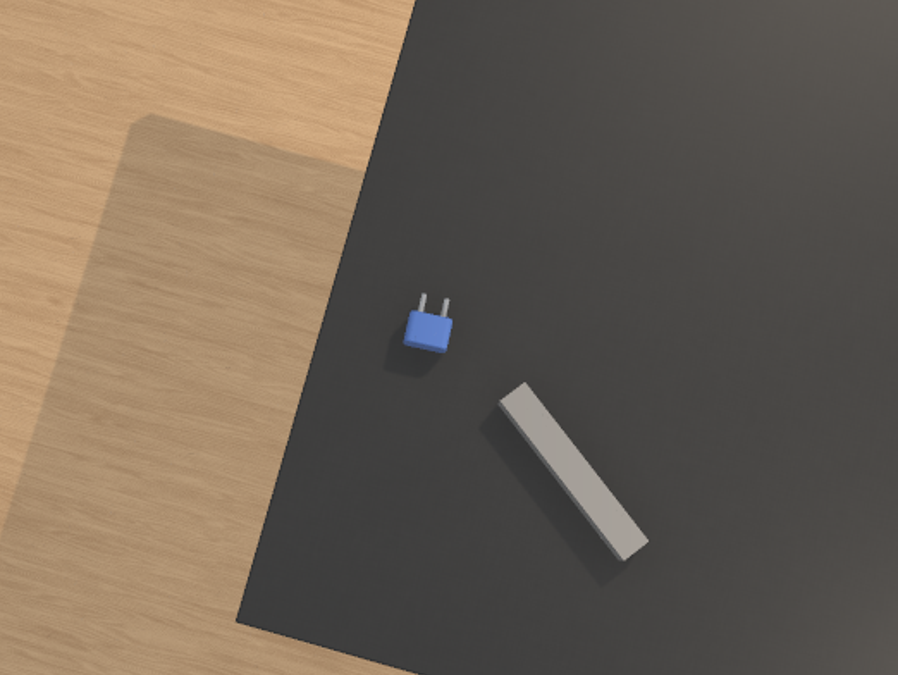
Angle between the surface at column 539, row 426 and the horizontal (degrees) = 0
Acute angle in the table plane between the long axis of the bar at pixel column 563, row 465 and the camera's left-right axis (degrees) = 52
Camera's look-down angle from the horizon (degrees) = 79
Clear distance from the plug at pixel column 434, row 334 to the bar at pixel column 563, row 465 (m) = 0.060
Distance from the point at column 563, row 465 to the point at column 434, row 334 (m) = 0.148
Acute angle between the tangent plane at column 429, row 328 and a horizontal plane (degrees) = 0
